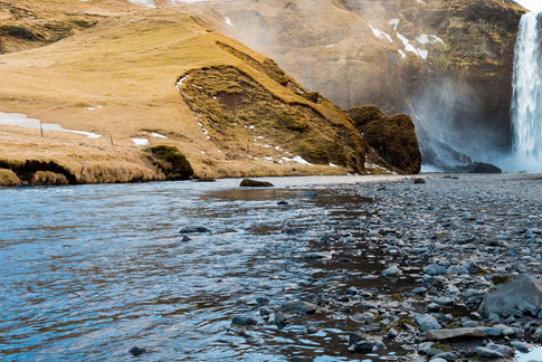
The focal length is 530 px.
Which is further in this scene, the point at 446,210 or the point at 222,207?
the point at 222,207

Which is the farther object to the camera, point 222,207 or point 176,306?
point 222,207

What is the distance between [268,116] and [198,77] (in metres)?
12.2

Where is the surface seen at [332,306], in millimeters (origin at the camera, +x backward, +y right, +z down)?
(-7798, 957, 1868)

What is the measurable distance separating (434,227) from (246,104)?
66.1 meters

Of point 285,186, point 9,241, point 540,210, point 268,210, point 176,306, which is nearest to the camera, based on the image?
point 176,306

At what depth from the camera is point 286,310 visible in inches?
305

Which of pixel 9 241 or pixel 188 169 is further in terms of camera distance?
pixel 188 169

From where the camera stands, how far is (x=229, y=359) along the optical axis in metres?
6.11

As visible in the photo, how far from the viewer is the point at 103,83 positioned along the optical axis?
3141 inches

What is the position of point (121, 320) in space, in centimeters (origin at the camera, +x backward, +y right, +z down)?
(-781, -192, 189)

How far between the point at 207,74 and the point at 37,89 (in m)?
22.0

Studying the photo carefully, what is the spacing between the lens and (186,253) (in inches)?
506

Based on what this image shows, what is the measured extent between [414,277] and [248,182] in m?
34.9

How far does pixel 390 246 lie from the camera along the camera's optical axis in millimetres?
12156

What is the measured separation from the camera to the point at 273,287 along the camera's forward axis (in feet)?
30.1

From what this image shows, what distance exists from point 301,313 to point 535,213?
1261 centimetres

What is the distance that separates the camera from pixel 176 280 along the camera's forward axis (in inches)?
396

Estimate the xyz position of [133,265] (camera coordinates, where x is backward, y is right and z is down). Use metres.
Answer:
(-11.65, -2.63, 1.72)

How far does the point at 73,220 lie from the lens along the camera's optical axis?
19.3m

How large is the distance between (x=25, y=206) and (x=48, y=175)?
15803 mm

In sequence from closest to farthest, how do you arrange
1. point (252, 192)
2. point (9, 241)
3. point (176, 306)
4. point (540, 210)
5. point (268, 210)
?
1. point (176, 306)
2. point (9, 241)
3. point (540, 210)
4. point (268, 210)
5. point (252, 192)

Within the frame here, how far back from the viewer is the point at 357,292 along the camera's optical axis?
27.6ft
